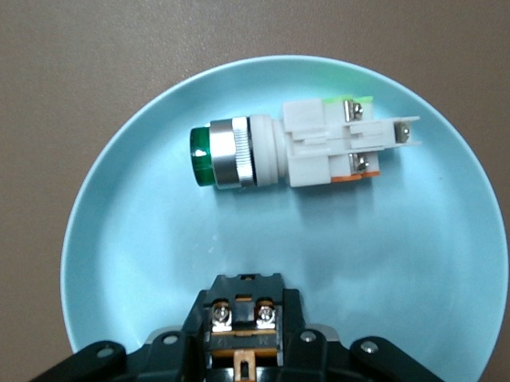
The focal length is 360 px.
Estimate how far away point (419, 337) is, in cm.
16.3
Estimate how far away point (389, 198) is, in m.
0.158
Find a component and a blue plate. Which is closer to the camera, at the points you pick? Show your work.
Component: at (326, 141), depth ≈ 12.2 cm
Blue plate: at (395, 255), depth ≈ 16.0 cm
Compare the depths: 12.2 < 16.0
Closer to the camera: component
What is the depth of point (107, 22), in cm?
15.2
